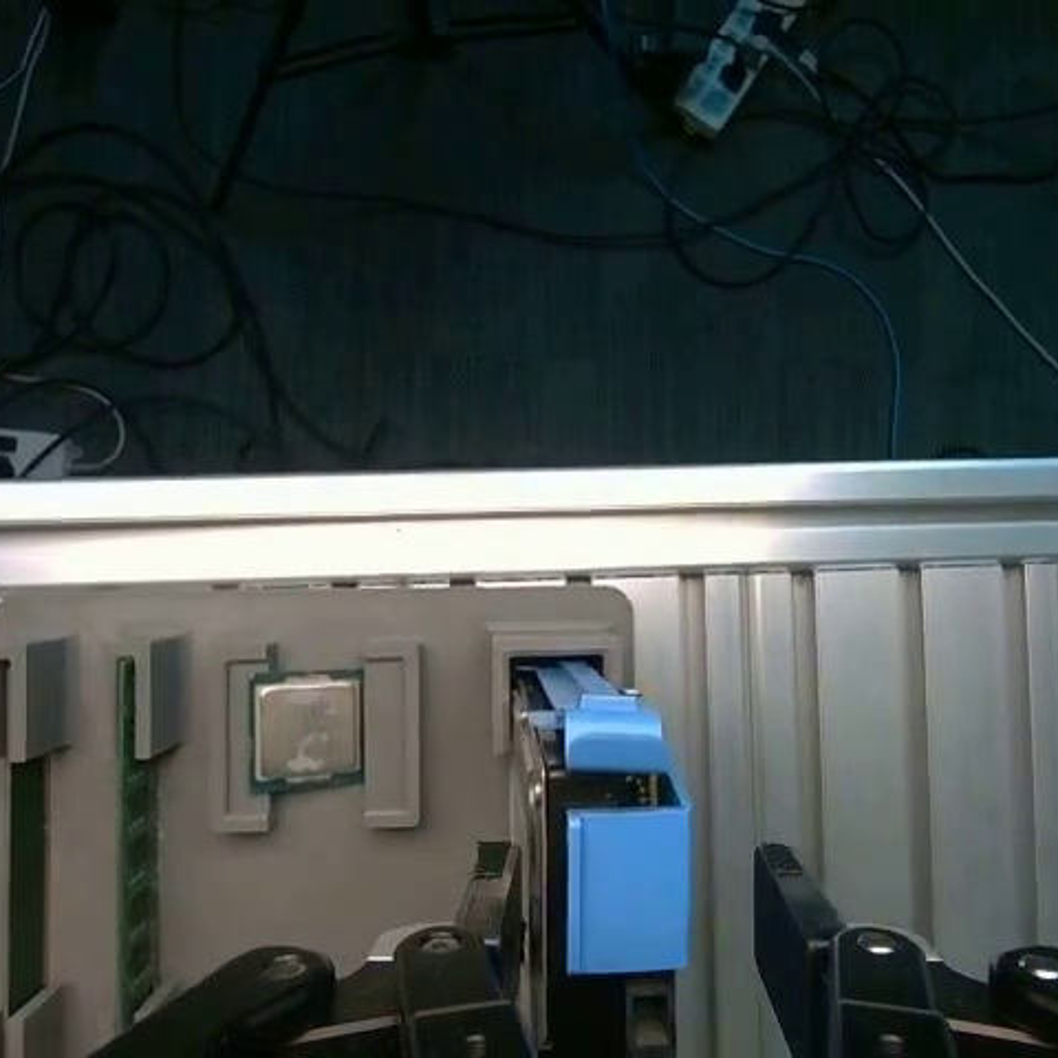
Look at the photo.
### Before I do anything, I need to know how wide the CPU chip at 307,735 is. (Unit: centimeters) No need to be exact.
3 centimeters

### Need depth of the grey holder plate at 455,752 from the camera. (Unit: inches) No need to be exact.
11 inches

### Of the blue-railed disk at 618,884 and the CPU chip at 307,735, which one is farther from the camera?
The CPU chip

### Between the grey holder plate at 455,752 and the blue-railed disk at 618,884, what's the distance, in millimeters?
156 millimeters

